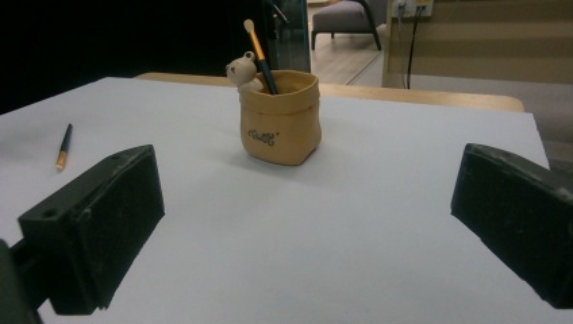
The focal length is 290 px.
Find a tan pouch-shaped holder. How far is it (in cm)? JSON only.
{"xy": [281, 132], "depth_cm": 27.6}
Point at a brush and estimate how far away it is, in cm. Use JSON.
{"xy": [249, 26], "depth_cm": 31.1}
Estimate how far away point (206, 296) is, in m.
0.19
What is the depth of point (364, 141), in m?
0.32
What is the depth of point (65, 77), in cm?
113.7
